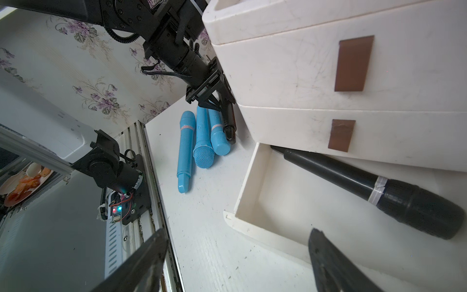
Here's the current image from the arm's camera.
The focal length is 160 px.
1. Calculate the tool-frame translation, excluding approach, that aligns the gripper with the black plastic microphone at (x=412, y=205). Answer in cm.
The alignment correction needed for the black plastic microphone at (x=412, y=205) in the gripper's frame is 19 cm to the right and 5 cm down.
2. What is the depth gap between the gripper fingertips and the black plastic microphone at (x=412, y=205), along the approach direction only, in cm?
Something like 7 cm.
